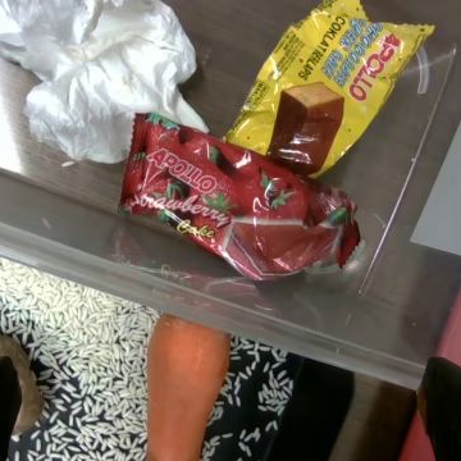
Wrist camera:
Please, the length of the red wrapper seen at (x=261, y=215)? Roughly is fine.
11 centimetres.
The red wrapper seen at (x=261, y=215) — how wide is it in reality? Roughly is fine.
5 centimetres.
